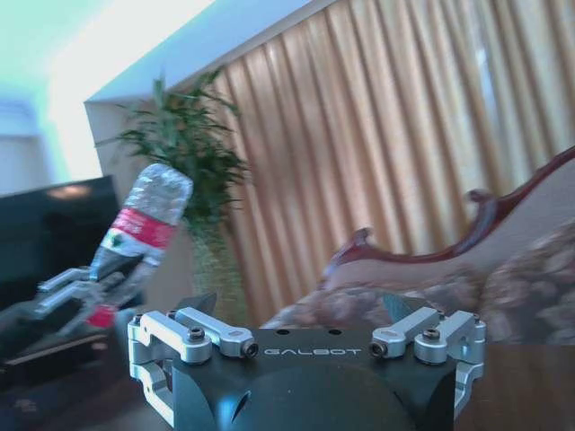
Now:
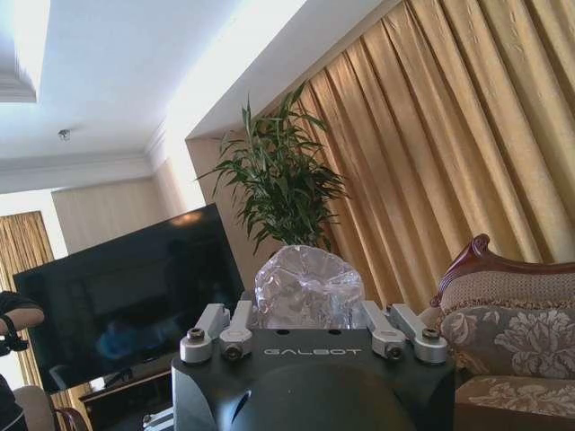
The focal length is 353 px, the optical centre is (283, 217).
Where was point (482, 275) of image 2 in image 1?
[362, 262]
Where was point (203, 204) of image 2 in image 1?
[97, 174]
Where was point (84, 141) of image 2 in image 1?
out of view
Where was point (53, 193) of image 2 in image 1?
out of view
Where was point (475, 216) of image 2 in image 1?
[361, 214]
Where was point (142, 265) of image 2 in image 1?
[16, 234]
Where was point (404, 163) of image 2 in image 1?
[307, 160]
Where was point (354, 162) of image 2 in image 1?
[261, 153]
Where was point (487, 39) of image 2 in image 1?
[386, 62]
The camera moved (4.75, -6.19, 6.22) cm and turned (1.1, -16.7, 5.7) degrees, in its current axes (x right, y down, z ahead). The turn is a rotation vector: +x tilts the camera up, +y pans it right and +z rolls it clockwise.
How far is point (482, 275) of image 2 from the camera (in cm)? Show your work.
In image 1: (362, 262)
Lens distortion: small
With the camera's turn undone = (362, 262) rotated by (-1.1, 16.7, -5.7) degrees = (487, 260)
Disparity in y = 260 - 275 = -15 px
Pixels from centre = 260 - 217 = 43 px
Depth = (focal length × move down - pixels from centre × move ahead) / disparity = (353 × (-6.19) - 43 × 6.22) / (-15) = (-2185.07 - 267.46) / (-15) = -2452.53 / (-15) = 163.5 cm
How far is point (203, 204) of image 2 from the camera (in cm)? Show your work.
In image 1: (97, 174)
Lens distortion: small
With the camera's turn undone = (97, 174) rotated by (-1.1, 16.7, -5.7) degrees = (211, 197)
Disparity in x = 211 - 203 = 8 px, too small to triangulate
Estimated depth ≈ 292.9 cm
